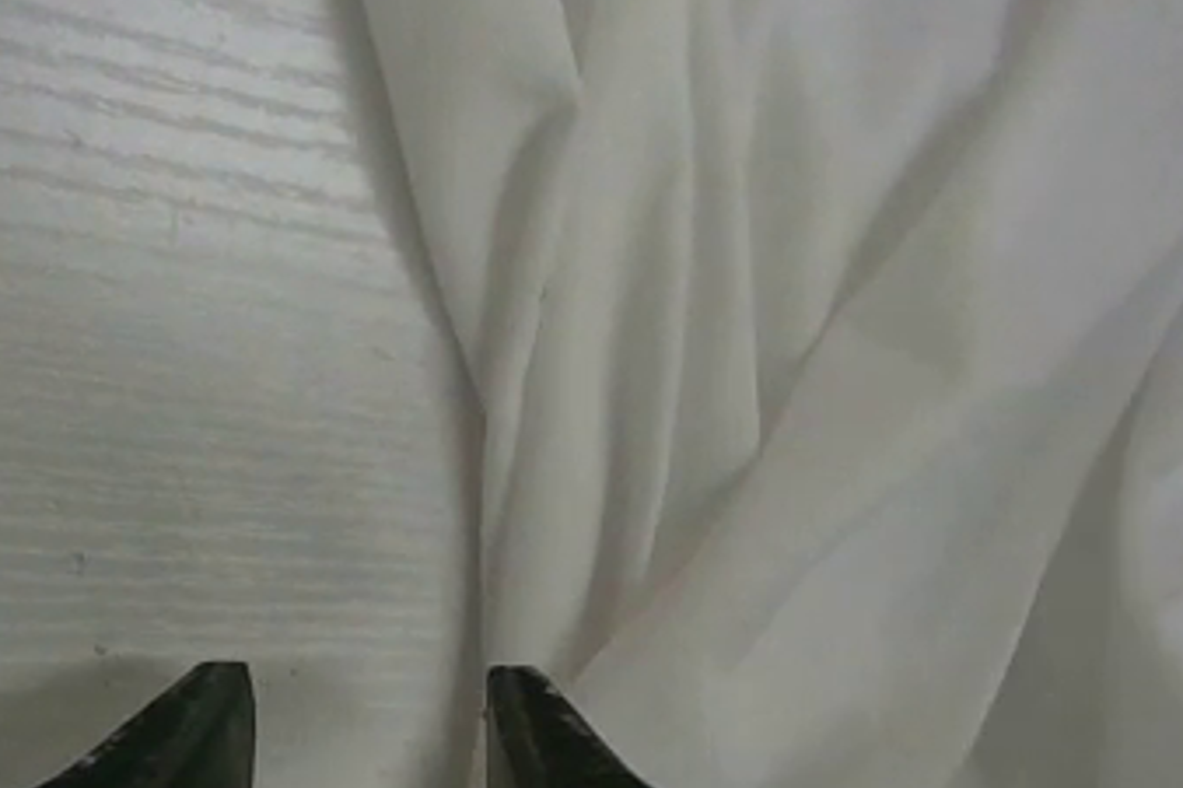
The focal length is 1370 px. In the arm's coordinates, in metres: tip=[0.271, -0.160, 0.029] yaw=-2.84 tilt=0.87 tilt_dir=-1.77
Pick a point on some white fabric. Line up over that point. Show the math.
White fabric: at (964, 120)
Where the gripper would land: (291, 663)
Gap right in the picture ≈ 0.109 m
Gap up in the picture ≈ 0.071 m
Picture right, in the arm's axes = (cos(yaw), sin(yaw)) = (cos(-2.84), sin(-2.84)) = (-0.955, -0.297)
Picture up, in the arm's axes = (-sin(yaw), cos(yaw)) = (0.297, -0.955)
Move = gap right × picture right + gap up × picture up = 0.109 × (-0.955, -0.297) + 0.071 × (0.297, -0.955) = (-0.083, -0.100) m
New position = tip + move = (0.271, -0.160) + (-0.083, -0.100) = (0.188, -0.260) m
Distance to move = √((-0.083)² + (-0.100)²) = 0.130 m
Lined up already (within 0.02 m)? 0.130 ≥ 0.02, so no
